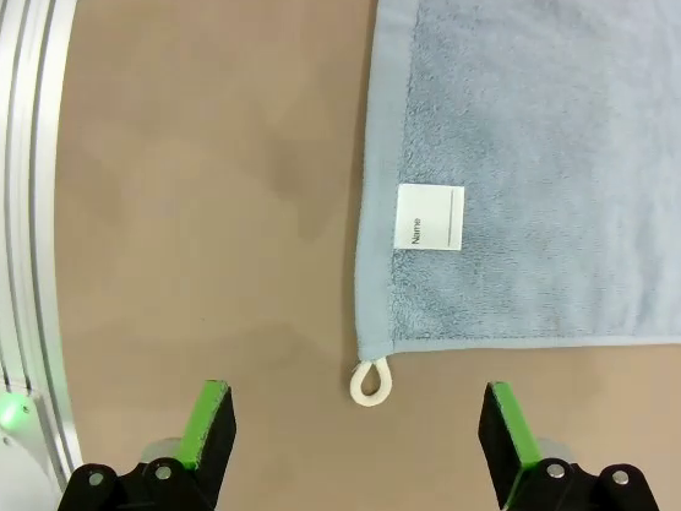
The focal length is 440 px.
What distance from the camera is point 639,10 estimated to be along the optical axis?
0.637ft

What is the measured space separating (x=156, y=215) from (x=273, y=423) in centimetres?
12.6

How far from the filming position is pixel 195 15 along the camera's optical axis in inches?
7.06

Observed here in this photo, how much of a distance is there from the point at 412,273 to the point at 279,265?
0.065 m

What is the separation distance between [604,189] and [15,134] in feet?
1.456

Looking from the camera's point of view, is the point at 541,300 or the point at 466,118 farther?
the point at 541,300

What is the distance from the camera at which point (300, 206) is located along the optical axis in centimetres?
20.5

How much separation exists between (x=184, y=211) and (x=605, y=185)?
22.3 cm

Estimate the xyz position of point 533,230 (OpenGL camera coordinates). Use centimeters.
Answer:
(10.1, 1.3, -21.8)

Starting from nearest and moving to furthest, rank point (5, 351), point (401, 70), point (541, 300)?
point (401, 70), point (541, 300), point (5, 351)

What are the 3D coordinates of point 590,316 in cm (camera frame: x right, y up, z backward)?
(14.9, -3.6, -23.3)

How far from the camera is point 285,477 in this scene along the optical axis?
0.239 meters

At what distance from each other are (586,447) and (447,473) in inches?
4.21

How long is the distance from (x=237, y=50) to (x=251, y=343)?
0.142 meters

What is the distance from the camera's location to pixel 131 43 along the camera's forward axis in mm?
179

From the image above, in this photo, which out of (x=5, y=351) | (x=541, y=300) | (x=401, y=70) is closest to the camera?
(x=401, y=70)

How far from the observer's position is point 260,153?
0.198m

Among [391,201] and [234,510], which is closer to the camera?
[391,201]

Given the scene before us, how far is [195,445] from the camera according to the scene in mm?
98

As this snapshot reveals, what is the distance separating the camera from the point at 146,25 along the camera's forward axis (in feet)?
0.582

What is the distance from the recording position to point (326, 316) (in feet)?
0.715

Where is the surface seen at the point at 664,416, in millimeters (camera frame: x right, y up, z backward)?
(253, -125, -265)
